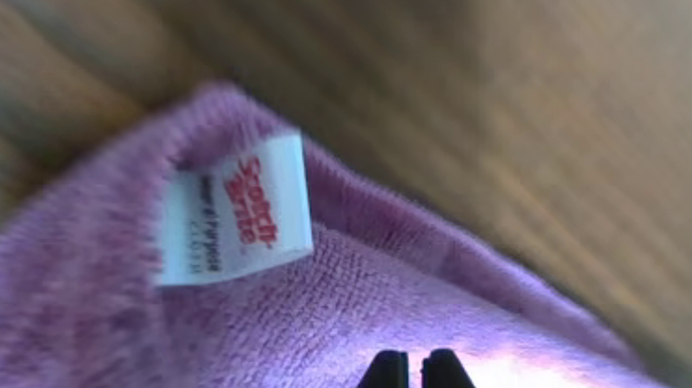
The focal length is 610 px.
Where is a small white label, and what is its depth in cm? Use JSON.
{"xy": [234, 234], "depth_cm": 12.7}
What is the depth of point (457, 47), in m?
0.174
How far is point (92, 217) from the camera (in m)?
0.115
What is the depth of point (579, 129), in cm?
21.2
